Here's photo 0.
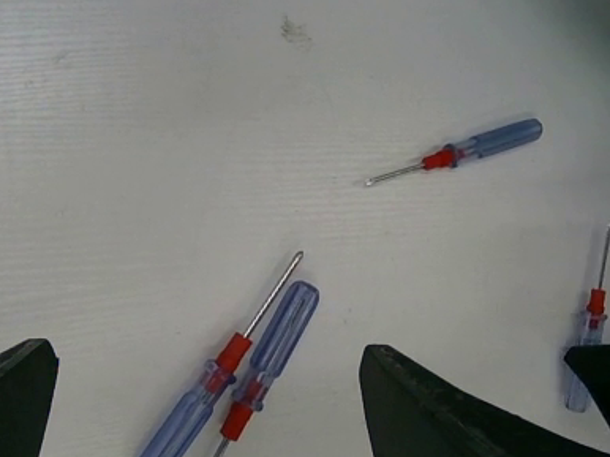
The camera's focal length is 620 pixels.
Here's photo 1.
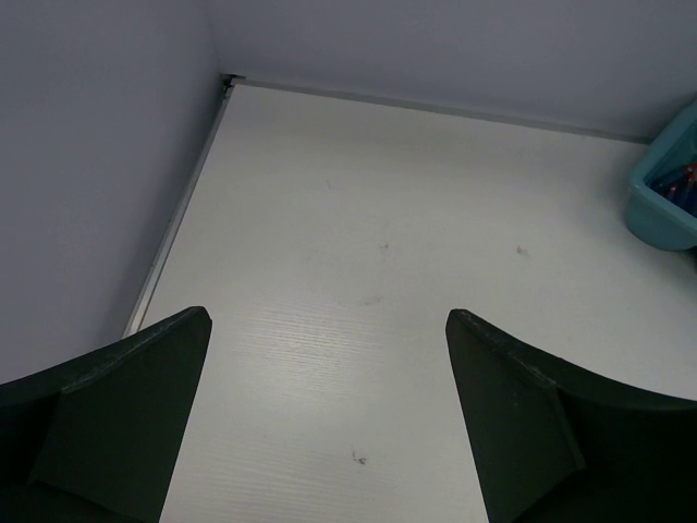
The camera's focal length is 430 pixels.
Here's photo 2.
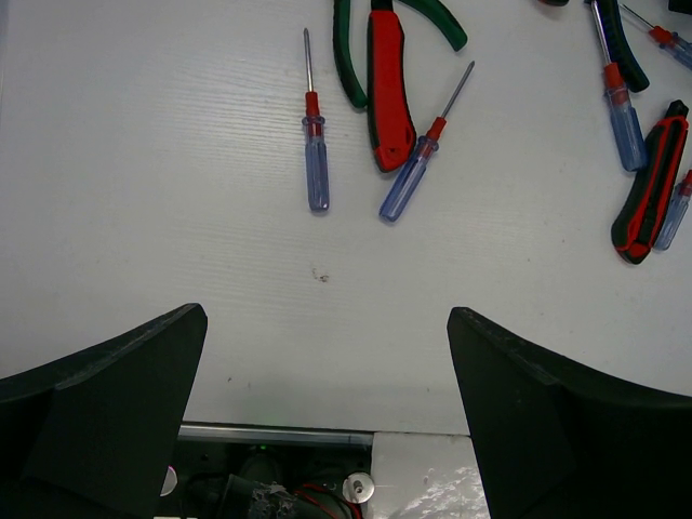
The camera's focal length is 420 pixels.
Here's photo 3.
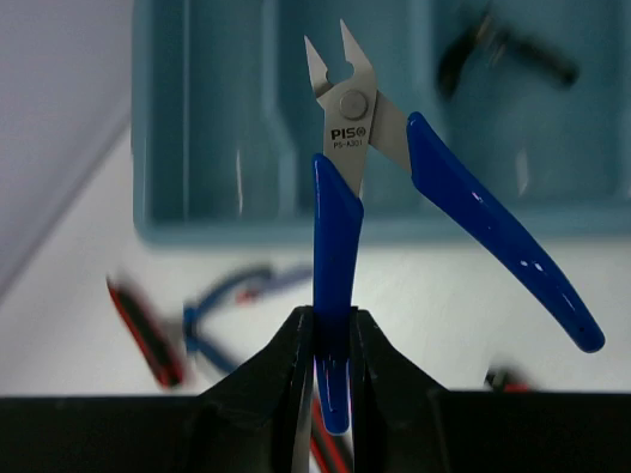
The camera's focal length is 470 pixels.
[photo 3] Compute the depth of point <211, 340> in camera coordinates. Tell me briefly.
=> Point <211, 340> lies at roughly 0.477m from the camera.
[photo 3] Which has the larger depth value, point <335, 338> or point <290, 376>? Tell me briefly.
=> For point <335, 338> versus point <290, 376>, the deeper object is point <335, 338>.
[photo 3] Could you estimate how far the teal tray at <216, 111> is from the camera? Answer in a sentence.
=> The camera is separated from the teal tray at <216, 111> by 0.448m.
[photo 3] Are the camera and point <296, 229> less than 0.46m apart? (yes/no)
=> Yes.
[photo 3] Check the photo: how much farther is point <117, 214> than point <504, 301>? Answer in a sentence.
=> From the camera, point <117, 214> is more distant than point <504, 301> by 0.221m.
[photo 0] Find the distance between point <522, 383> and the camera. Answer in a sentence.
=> Seen from the camera, point <522, 383> lies at a depth of 0.436m.
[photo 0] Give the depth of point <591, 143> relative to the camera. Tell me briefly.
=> The image puts point <591, 143> at a depth of 0.448m.
